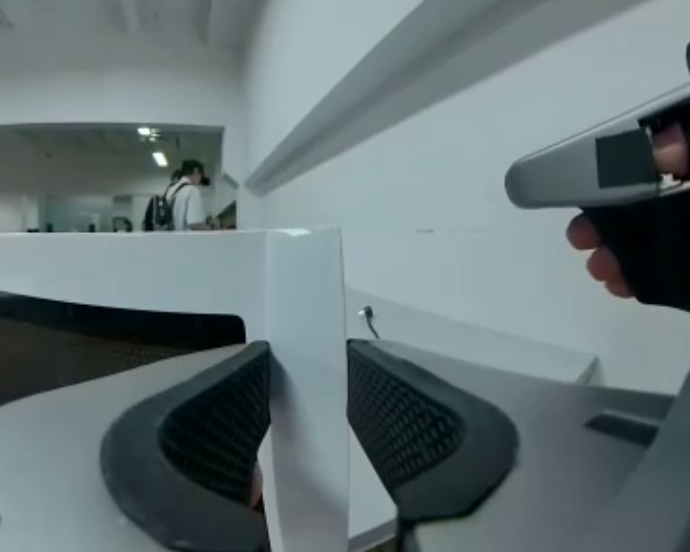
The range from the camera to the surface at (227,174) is 2620 mm.
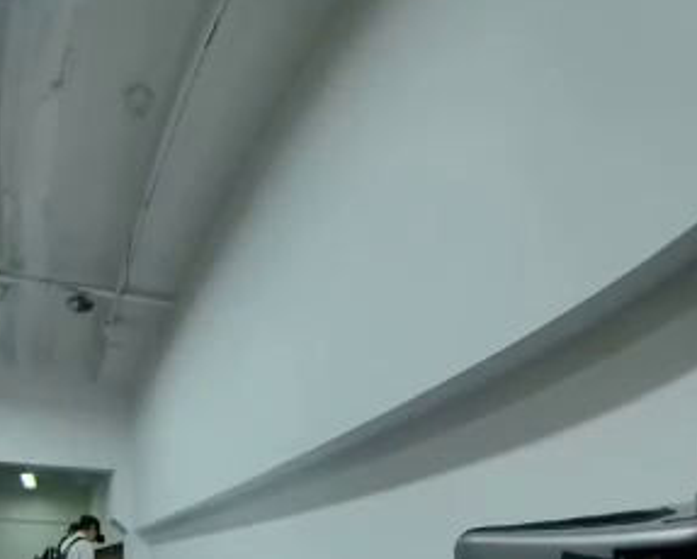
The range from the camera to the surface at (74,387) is 2949 mm.
